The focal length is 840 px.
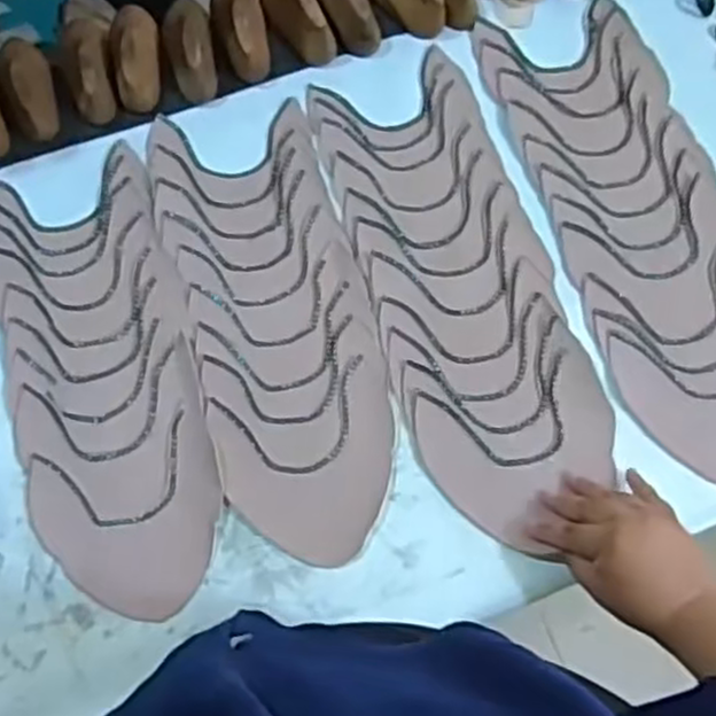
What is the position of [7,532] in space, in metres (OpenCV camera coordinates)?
(-0.297, 0.148, 0.705)

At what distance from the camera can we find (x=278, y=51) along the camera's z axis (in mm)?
927

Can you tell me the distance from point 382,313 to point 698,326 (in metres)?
0.283

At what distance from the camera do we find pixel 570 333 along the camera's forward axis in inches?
30.03

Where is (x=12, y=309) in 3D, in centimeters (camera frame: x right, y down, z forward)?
(-32.5, -4.6, 78.2)

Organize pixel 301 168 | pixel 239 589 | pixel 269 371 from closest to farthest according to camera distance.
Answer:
1. pixel 239 589
2. pixel 269 371
3. pixel 301 168

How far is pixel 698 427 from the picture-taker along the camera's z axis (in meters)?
0.736

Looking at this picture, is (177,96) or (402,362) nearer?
(402,362)

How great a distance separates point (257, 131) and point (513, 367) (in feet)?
1.169

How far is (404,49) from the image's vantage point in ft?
2.938

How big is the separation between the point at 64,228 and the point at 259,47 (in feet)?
0.886

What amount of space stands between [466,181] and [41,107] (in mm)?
434

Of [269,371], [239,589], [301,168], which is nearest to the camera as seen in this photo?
[239,589]

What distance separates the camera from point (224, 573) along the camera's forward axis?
2.252 ft

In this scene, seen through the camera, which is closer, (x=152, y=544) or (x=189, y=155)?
(x=152, y=544)

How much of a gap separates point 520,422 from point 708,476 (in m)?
0.160

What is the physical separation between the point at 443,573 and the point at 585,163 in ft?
1.384

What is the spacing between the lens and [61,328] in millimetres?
777

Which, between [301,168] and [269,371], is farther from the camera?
[301,168]

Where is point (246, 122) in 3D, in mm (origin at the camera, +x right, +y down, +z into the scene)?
(-115, -243, 866)

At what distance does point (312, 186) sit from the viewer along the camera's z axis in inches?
32.70

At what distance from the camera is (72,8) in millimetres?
1103

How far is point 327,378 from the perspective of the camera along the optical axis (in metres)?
0.752
